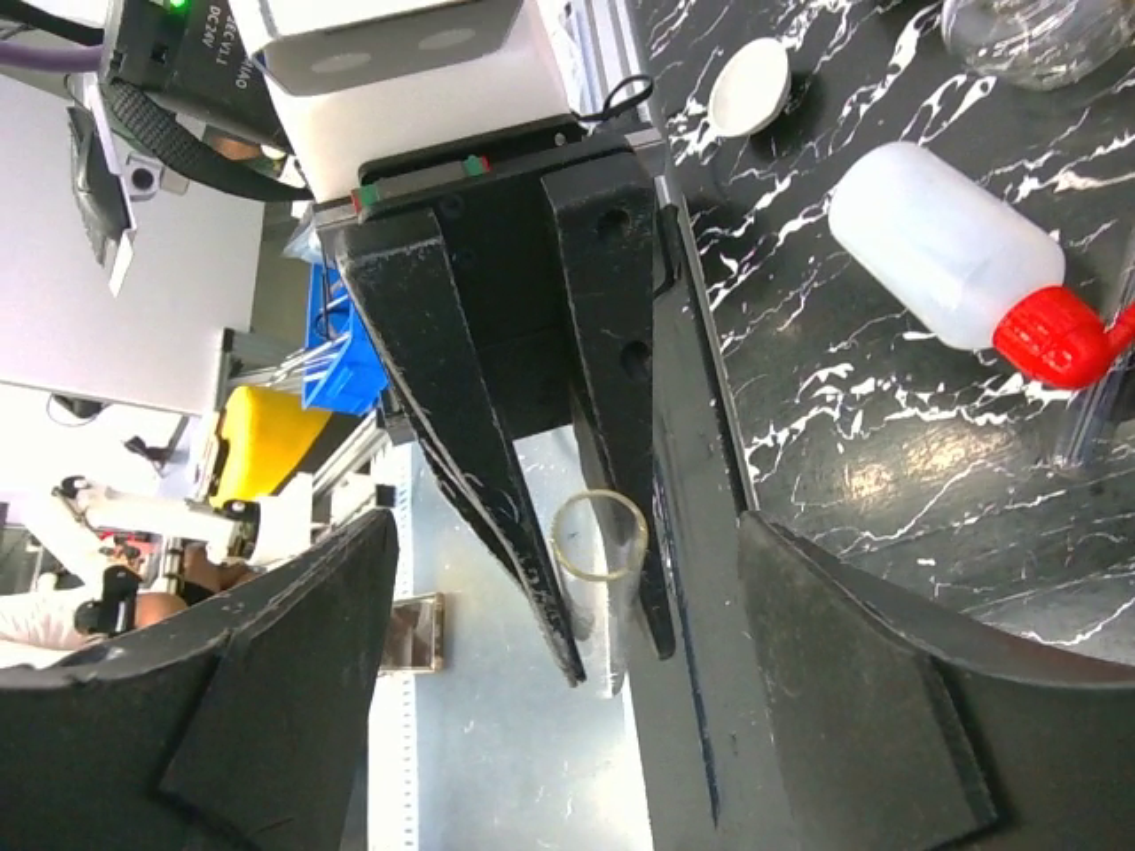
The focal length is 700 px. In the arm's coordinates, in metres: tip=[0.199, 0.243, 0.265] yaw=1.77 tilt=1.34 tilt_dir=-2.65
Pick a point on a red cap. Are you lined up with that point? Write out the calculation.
Red cap: pixel (1054, 337)
Spot straight below the gripper: (633, 533)
Offset right in the picture: about 0.042 m
Offset up in the picture: about 0.093 m
Picture right, in the arm's axes = (cos(yaw), sin(yaw)) = (cos(1.77), sin(1.77)) = (-0.198, 0.980)
Picture up, in the arm's axes = (-sin(yaw), cos(yaw)) = (-0.980, -0.198)
Move = offset right * picture right + offset up * picture up = 0.042 * (-0.198, 0.980) + 0.093 * (-0.980, -0.198) = (-0.099, 0.023) m
Goal = tip + move = (0.199, 0.243) + (-0.099, 0.023) = (0.100, 0.266) m
Distance to move = sqrt((-0.099)^2 + 0.023^2) = 0.102 m
Lined up (within 0.02 m)? 0.102 >= 0.02, so no
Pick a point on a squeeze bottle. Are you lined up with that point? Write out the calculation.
Squeeze bottle: pixel (970, 266)
Spot straight below the gripper: (633, 533)
Offset right in the picture: about 0.022 m
Offset up in the picture: about 0.132 m
Picture right, in the arm's axes = (cos(yaw), sin(yaw)) = (cos(1.77), sin(1.77)) = (-0.198, 0.980)
Picture up, in the arm's axes = (-sin(yaw), cos(yaw)) = (-0.980, -0.198)
Move = offset right * picture right + offset up * picture up = 0.022 * (-0.198, 0.980) + 0.132 * (-0.980, -0.198) = (-0.134, -0.005) m
Goal = tip + move = (0.199, 0.243) + (-0.134, -0.005) = (0.065, 0.238) m
Distance to move = sqrt((-0.134)^2 + (-0.005)^2) = 0.134 m
Lined up (within 0.02 m)? 0.134 >= 0.02, so no
